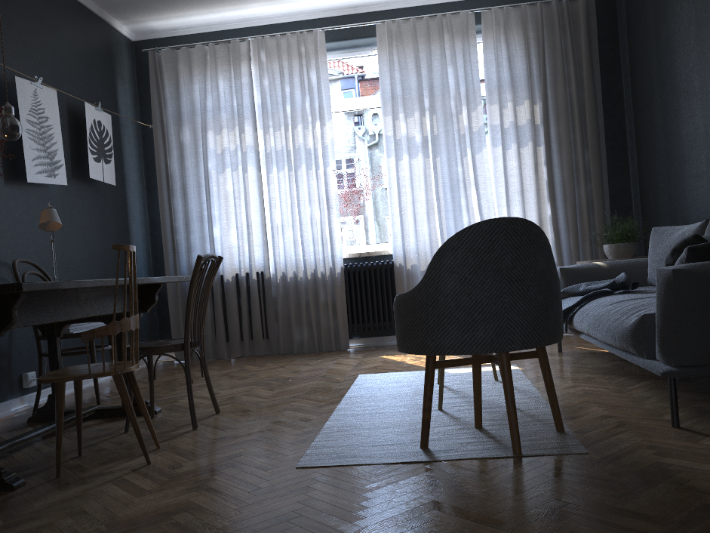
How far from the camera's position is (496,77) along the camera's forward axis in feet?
18.5

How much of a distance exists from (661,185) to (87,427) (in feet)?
13.8

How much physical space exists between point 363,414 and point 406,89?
3407 mm

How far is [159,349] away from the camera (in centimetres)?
314

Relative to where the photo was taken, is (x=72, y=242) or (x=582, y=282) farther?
(x=72, y=242)

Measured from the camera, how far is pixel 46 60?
4.74 metres

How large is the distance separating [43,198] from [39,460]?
7.60ft

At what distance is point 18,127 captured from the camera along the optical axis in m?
3.20

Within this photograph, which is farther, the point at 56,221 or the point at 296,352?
the point at 296,352

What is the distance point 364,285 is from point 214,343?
4.72 feet

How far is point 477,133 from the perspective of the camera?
5.61 m

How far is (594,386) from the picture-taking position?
130 inches

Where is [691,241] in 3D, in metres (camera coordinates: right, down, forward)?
(1.39, -0.10, 2.75)

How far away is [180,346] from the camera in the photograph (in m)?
3.18

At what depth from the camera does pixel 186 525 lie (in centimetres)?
187

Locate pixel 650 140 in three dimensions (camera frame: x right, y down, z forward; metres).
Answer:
(2.27, -0.97, 5.13)

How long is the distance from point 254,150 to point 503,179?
2.17 meters

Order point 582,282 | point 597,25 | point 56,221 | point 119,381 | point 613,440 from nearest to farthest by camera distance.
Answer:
1. point 613,440
2. point 119,381
3. point 56,221
4. point 582,282
5. point 597,25

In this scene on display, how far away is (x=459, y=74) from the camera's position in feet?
18.7

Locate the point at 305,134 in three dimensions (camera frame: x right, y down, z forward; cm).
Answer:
(-43, -113, 579)

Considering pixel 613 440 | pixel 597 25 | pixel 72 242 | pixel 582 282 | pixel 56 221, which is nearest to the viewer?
pixel 613 440

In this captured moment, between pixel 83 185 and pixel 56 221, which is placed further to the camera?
pixel 83 185

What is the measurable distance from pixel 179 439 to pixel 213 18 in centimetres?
425
